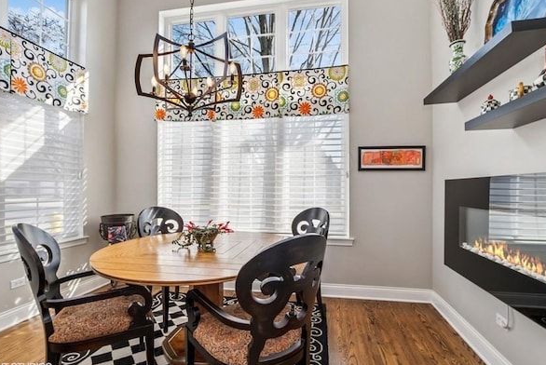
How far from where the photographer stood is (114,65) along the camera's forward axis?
3.75m

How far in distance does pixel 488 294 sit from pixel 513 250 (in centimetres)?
56

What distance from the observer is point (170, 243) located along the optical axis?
2.26m

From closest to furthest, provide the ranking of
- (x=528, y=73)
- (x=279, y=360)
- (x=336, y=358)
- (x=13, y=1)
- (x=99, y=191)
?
(x=279, y=360)
(x=528, y=73)
(x=336, y=358)
(x=13, y=1)
(x=99, y=191)

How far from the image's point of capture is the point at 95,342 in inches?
59.2

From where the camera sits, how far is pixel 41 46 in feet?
9.49

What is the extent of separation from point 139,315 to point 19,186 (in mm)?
2004

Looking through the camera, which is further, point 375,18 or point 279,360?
point 375,18

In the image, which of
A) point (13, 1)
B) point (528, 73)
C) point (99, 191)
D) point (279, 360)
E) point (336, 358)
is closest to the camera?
point (279, 360)

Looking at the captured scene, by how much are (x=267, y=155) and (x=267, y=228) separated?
87 cm

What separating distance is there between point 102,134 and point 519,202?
4084mm

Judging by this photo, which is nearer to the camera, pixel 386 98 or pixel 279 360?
pixel 279 360

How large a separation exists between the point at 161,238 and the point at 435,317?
8.52 feet

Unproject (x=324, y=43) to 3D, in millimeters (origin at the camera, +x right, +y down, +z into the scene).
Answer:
(607, -1641, 3385)

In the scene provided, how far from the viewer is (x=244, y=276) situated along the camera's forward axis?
3.79 feet

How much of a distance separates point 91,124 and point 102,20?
1341mm

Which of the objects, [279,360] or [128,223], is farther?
[128,223]

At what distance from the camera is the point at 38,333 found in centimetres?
241

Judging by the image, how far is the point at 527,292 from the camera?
157 centimetres

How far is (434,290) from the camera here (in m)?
3.01

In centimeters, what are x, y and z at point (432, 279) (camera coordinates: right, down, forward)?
(167, 102, 306)

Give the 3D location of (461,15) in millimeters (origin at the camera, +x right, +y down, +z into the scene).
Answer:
(1479, -1314, 2265)

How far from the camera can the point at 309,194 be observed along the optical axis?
10.9ft
